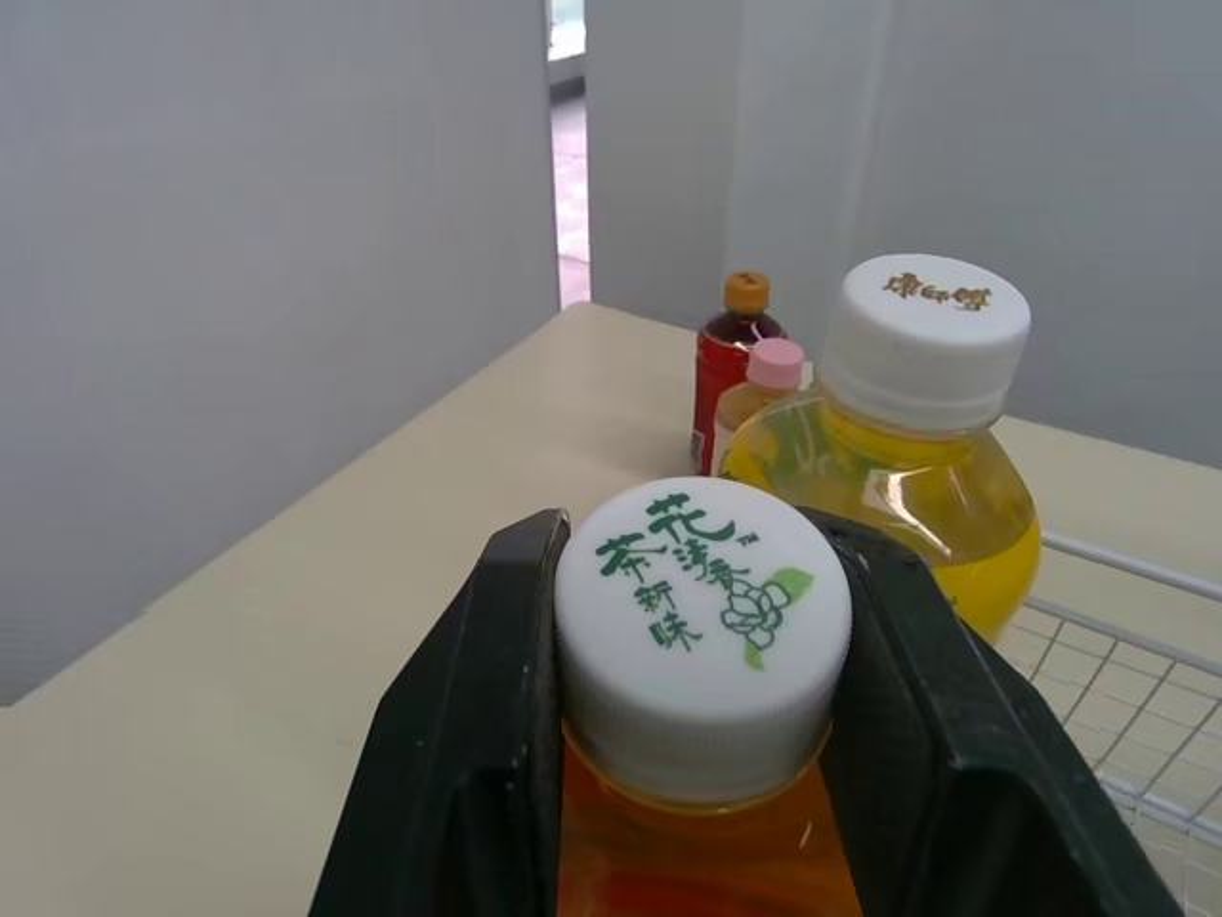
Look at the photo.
Prompt: If this scene were split into depth-ordered layers for compositing, would the layer for the red bottle @ x=728, y=335 sit below the layer for the yellow bottle @ x=888, y=447?
Response: yes

Prompt: Discarding the one that sits higher in the picture, which of the red bottle @ x=728, y=335 or the white printed cap @ x=707, y=610 is kept?
Response: the white printed cap

